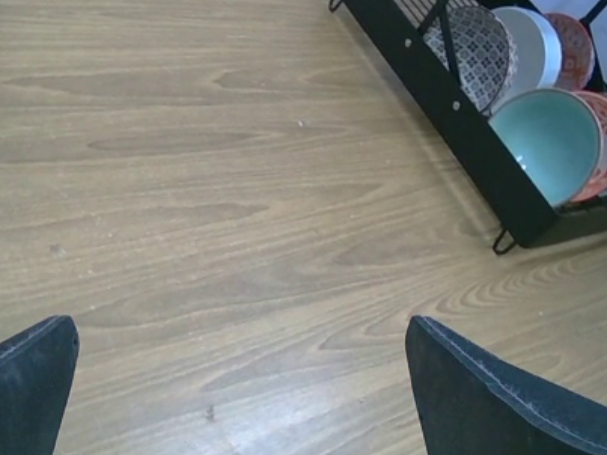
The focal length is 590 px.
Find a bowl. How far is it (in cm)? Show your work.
Pixel: (550, 128)
Endpoints: (522, 94), (588, 180)
Size in pixels = √((588 − 522)² + (180 − 94)²) = 108 px
True size ≈ 10.9 cm
Distance = focal length × true size ÷ size in pixels = 590 × 10.9 ÷ 108 = 59.5 cm
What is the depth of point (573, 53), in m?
0.66
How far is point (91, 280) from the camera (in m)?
0.40
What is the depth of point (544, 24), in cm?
61.4
